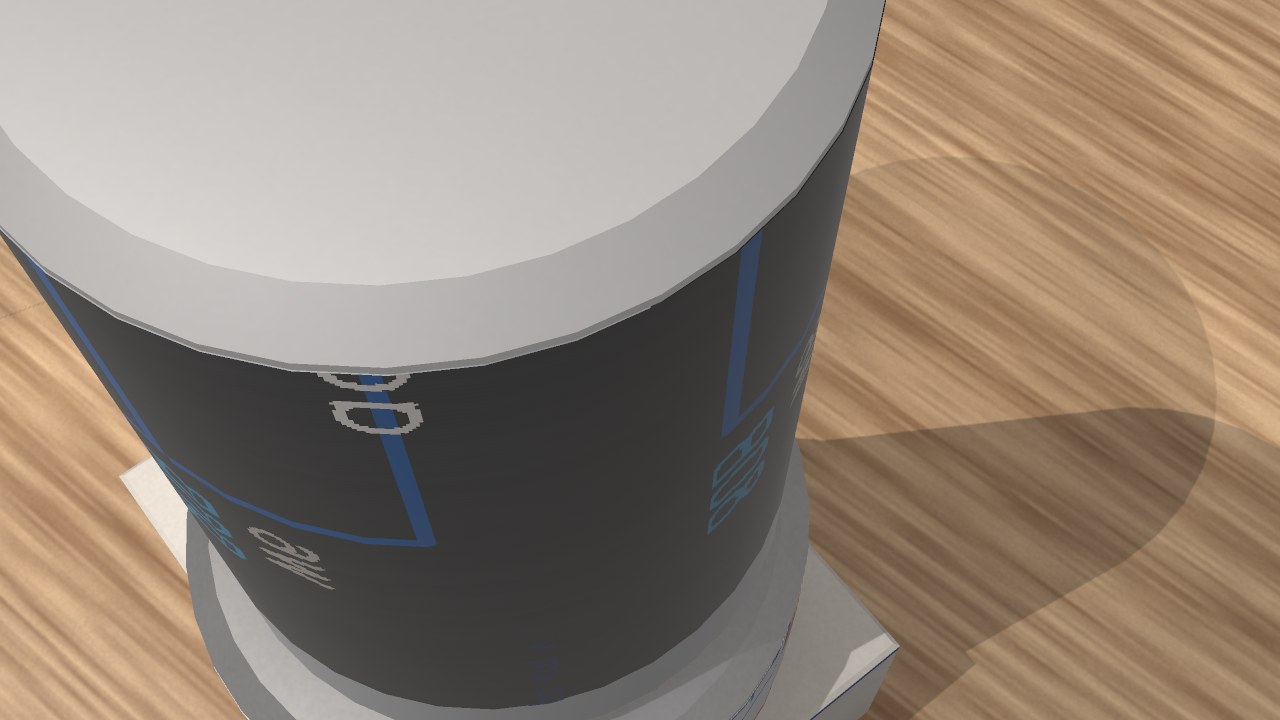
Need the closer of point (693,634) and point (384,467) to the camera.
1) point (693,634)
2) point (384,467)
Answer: 2)
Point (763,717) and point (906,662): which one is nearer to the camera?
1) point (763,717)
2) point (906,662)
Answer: 1)
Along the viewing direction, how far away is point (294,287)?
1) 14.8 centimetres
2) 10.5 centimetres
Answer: 2)
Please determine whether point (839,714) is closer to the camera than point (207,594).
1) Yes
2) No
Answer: 2)
